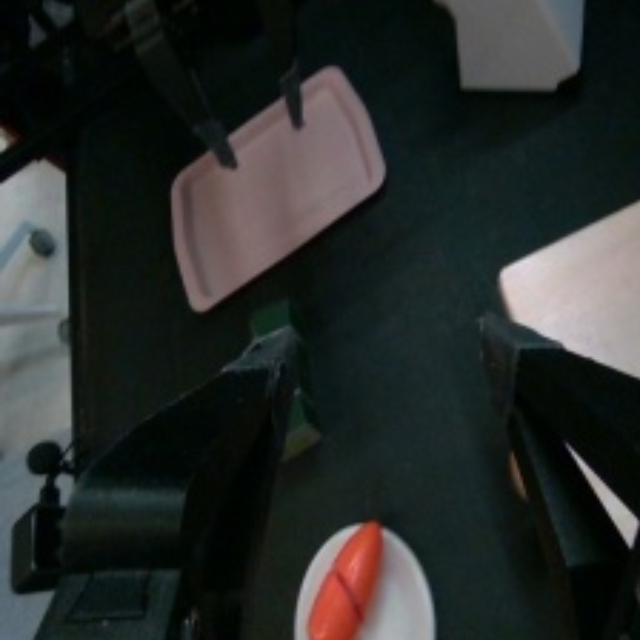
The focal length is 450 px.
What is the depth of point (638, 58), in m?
0.435
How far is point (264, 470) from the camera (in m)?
0.116
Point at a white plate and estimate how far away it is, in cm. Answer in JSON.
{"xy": [401, 621], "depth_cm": 31.9}
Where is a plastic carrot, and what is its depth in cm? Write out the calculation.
Pixel: (341, 604)
Endpoints: (325, 581), (370, 598)
Apparent span = sqrt((370 - 325)**2 + (598 - 581)**2) = 48 px
Physical span ~ 3.3 cm
Depth = focal length * physical span / apparent span = 450 * 3.3 / 48 = 30.9 cm
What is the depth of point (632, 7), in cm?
46.0
